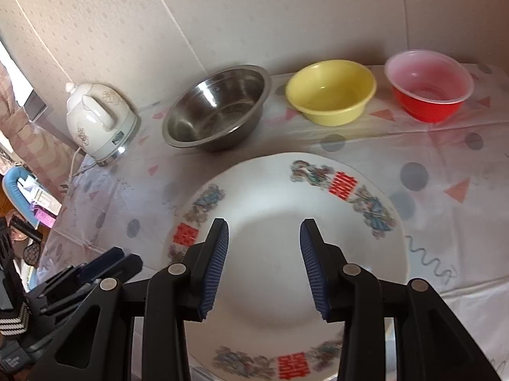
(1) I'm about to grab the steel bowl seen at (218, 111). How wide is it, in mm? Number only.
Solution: 160
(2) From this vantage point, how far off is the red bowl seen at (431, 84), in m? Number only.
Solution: 0.251
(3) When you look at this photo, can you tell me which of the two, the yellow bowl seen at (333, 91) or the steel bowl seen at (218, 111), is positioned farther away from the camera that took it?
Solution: steel bowl
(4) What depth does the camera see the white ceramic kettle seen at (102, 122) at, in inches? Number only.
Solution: 14.1
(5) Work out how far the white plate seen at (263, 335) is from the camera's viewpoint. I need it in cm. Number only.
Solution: 14.6
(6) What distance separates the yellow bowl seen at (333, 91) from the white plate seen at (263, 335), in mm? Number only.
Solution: 310
